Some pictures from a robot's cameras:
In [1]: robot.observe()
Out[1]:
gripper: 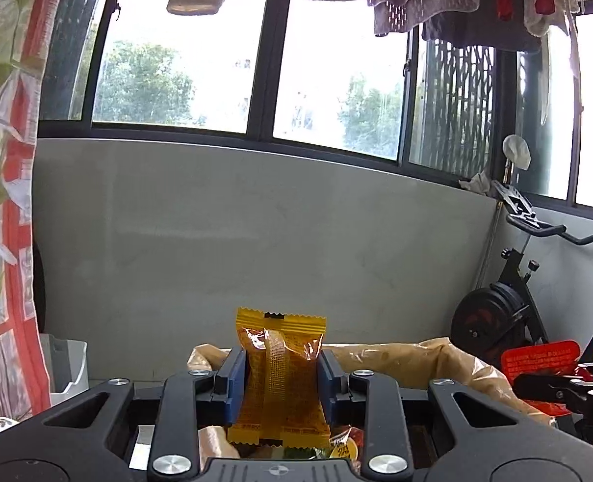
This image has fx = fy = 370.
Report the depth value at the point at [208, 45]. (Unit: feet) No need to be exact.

~5 ft

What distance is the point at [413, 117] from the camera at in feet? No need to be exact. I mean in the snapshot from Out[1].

~6 ft

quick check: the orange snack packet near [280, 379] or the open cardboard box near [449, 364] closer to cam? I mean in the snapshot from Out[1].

the orange snack packet

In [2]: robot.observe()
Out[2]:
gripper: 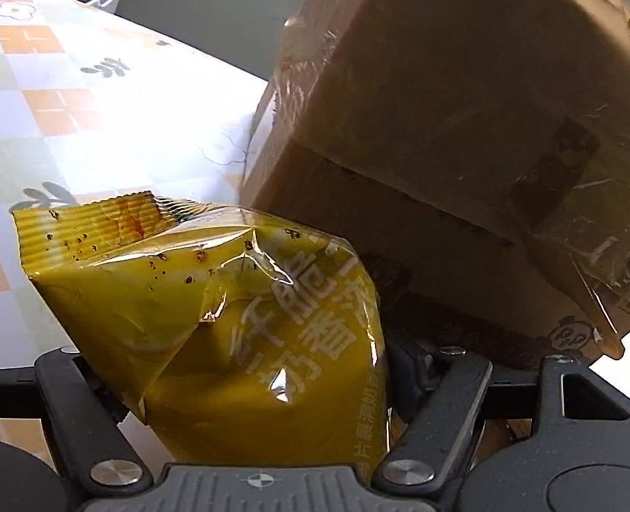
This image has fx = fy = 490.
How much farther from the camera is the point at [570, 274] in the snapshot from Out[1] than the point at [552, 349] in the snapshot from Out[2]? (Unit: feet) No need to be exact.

4 ft

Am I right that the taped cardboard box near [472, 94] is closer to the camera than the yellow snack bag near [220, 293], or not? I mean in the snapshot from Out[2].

nope

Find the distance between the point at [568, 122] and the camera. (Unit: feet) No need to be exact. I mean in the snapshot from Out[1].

~5 ft

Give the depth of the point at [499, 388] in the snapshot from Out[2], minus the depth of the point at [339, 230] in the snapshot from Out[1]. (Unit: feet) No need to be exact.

-5 ft

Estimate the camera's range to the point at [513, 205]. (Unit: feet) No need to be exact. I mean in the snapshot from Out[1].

~5 ft

